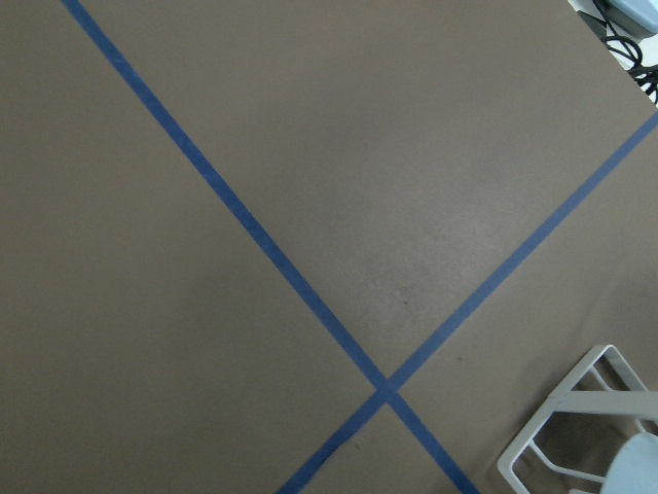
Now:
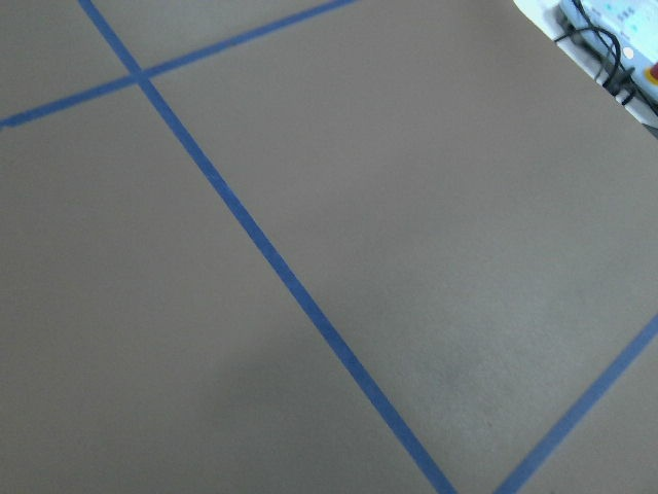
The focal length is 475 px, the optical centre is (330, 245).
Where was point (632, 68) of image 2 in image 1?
out of view
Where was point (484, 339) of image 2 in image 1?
[404, 225]
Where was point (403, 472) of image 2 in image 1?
[322, 348]
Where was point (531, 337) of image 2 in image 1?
[448, 222]
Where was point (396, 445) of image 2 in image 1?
[316, 324]
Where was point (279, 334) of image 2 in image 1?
[198, 226]
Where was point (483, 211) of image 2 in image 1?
[409, 98]
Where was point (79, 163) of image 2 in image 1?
out of view
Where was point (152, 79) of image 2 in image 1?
out of view
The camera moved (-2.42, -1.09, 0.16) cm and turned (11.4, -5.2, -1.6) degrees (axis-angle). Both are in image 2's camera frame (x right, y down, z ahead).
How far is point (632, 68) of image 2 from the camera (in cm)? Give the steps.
In image 1: out of view, so can't triangulate
Estimated depth ≈ 64.3 cm
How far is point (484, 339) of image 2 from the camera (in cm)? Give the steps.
In image 1: (404, 225)
Lens distortion: small
Corrected for the turn = (404, 225) rotated by (-11.4, 5.2, 1.6) degrees = (449, 323)
Shift in x = 449 − 484 = -35 px
Pixels from centre = 449 − 330 = 119 px
Depth = (focal length × move right − pixels from centre × move ahead) ÷ shift = (475 × (-2.42) − 119 × 0.16) ÷ (-35) = (-1149.5 − 19.04) ÷ (-35) = -1168.54 ÷ (-35) = 33.4 cm
